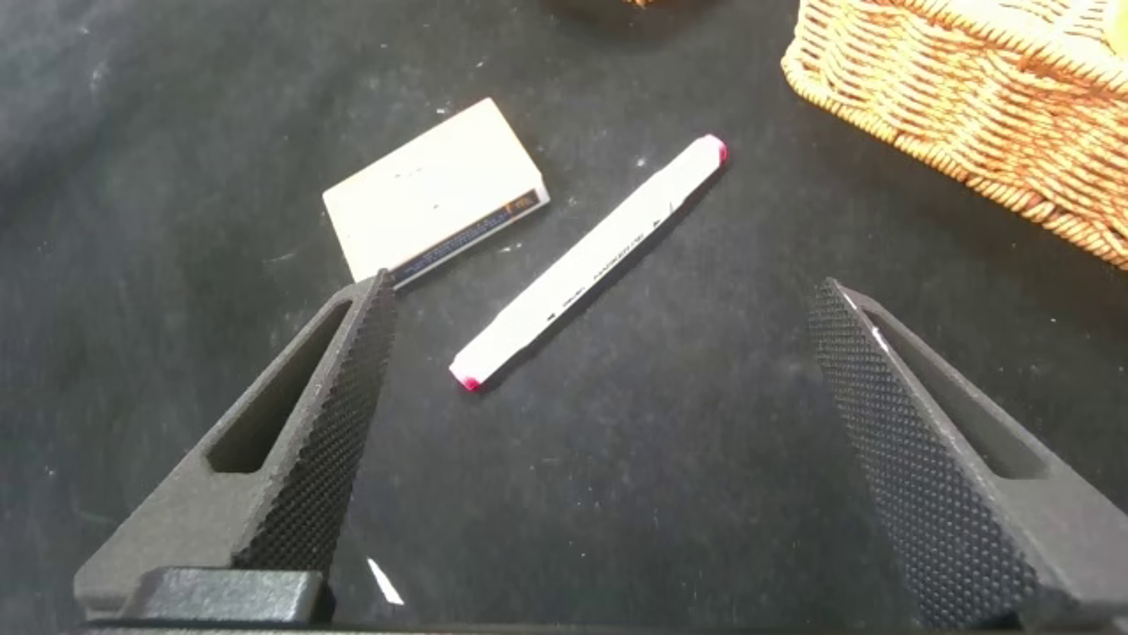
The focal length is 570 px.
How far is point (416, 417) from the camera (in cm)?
23.9
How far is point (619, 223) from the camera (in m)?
0.240
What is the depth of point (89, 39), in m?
0.428
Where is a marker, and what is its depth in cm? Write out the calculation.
Position in the image: (589, 261)
Edges: (458, 380), (720, 141)
Apparent span = sqrt((720 - 458)**2 + (380 - 141)**2) = 355 px
Physical span ~ 15.0 cm
Depth = focal length * physical span / apparent span = 570 * 15.0 / 355 = 24.1 cm
